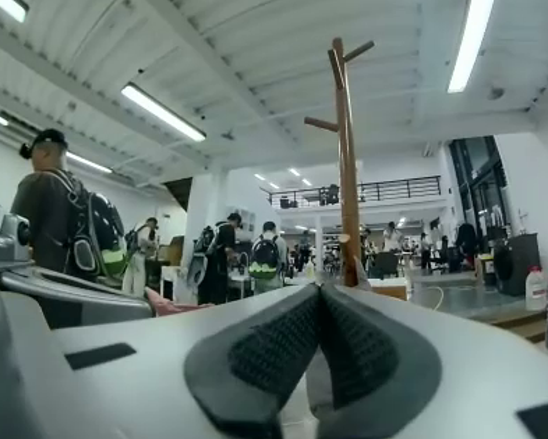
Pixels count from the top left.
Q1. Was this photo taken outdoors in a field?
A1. No, it's indoors

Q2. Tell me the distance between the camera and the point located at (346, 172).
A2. approx. 0.39 m

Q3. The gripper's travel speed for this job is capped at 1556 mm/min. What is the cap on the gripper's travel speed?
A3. 1556 mm/min

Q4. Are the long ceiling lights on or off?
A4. They are on

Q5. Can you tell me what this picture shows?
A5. A gripper's dark fingertips point towards a wooden coat-rack-like stand in a large white indoor space, where several people wearing backpacks are standing.

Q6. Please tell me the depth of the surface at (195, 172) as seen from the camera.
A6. approx. 4.68 m

